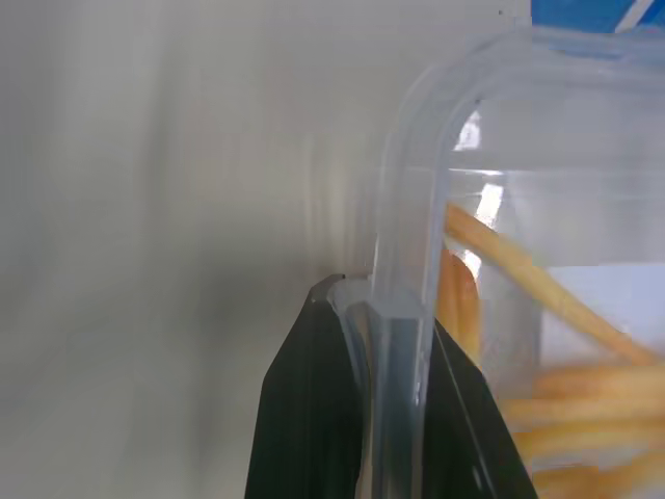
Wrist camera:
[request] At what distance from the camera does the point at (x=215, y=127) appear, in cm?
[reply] Looks like 10.5 centimetres.
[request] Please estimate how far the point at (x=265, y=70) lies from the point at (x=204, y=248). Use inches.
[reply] Somewhere around 2.0 inches.
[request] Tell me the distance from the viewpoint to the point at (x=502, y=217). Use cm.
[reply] The point at (x=502, y=217) sits about 12.3 centimetres away.
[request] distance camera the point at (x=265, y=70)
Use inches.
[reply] The point at (x=265, y=70) sits about 4.2 inches away.
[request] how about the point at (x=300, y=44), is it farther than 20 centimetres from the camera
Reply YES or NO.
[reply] NO
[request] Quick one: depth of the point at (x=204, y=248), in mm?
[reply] Its depth is about 105 millimetres.
